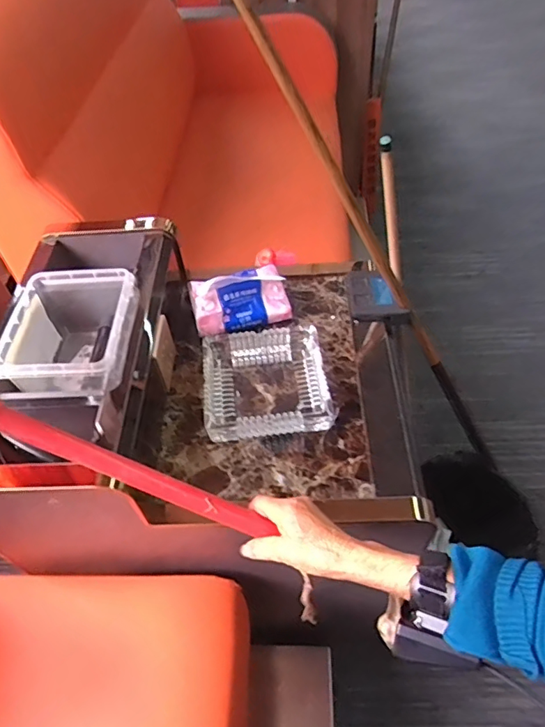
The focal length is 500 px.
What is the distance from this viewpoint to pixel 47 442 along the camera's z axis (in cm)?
43.1

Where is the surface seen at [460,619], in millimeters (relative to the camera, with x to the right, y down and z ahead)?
(146, 199, 383)

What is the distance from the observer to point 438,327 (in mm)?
1796

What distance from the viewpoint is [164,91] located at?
1394 millimetres

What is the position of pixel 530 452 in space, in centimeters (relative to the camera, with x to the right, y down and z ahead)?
(76.5, 26.5, 148.9)

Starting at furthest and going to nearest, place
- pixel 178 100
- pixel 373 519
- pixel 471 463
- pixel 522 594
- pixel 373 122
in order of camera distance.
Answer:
pixel 373 122, pixel 178 100, pixel 471 463, pixel 373 519, pixel 522 594

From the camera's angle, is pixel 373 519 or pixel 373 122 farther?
pixel 373 122

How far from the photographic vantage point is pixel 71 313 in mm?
812

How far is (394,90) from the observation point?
2.42 meters

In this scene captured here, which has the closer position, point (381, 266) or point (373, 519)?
point (373, 519)

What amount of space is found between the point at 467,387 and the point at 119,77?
1303mm

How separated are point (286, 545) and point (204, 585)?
323mm

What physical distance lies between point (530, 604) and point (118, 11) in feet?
4.71

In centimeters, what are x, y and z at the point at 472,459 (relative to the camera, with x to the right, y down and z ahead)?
(45.9, 22.2, 115.0)

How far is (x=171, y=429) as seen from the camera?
70.4 centimetres

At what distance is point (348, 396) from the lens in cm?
72.4

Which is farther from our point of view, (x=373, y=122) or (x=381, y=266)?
(x=373, y=122)

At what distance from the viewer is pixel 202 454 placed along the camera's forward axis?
675 mm

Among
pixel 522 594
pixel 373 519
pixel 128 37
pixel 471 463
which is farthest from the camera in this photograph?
pixel 128 37

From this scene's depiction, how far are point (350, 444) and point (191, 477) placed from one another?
0.713 feet

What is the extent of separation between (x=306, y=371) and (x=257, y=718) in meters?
0.74

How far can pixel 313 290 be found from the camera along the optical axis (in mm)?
869

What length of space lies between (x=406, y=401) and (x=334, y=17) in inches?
46.56
